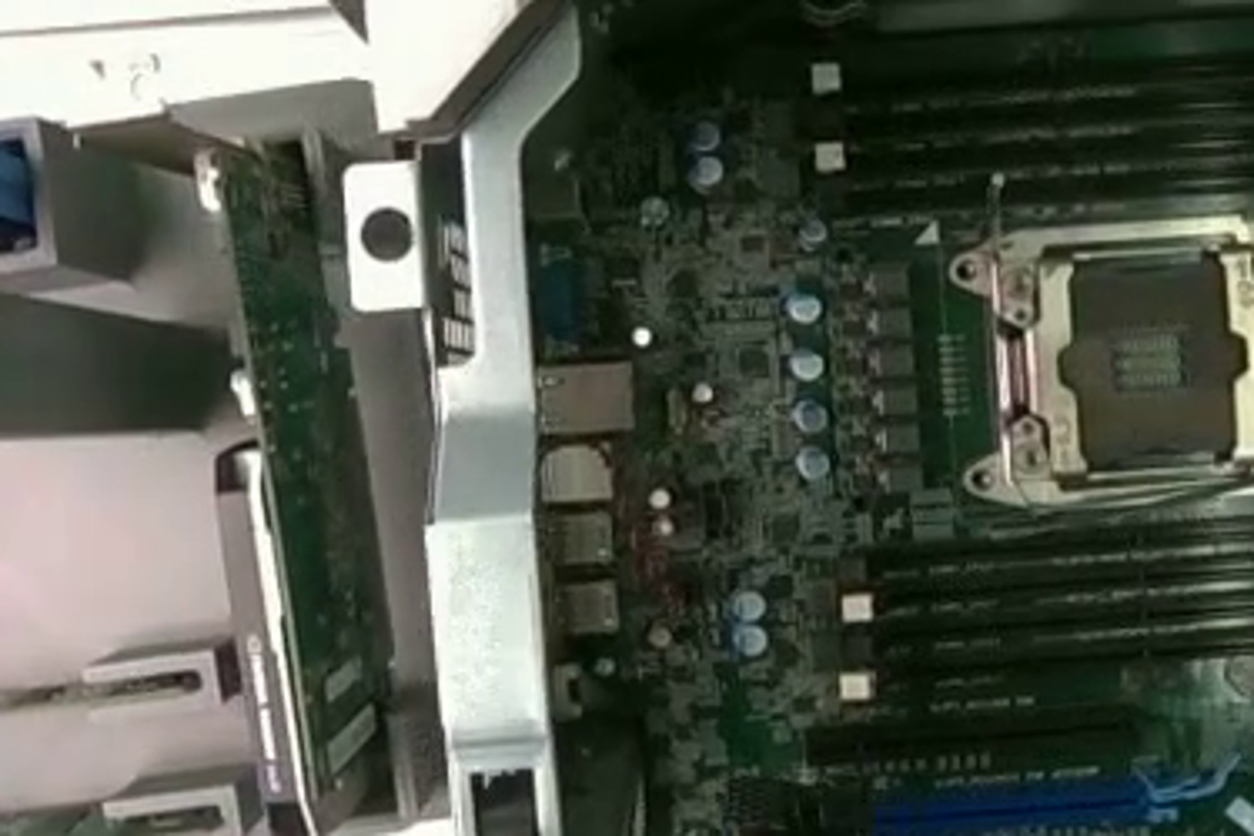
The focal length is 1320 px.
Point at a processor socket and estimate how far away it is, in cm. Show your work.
Pixel: (1152, 359)
Opposite edges: (1136, 224), (1153, 495)
Apparent size = sqrt((1153 - 1136)^2 + (495 - 224)^2) = 272 px
Real size: about 7.3 cm
Depth = focal length * real size / apparent size = 1320 * 7.3 / 272 = 35.4 cm
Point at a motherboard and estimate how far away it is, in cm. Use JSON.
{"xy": [1105, 476], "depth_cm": 35.4}
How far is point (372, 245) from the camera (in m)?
0.222
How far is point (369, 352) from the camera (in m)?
0.367
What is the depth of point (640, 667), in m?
0.355
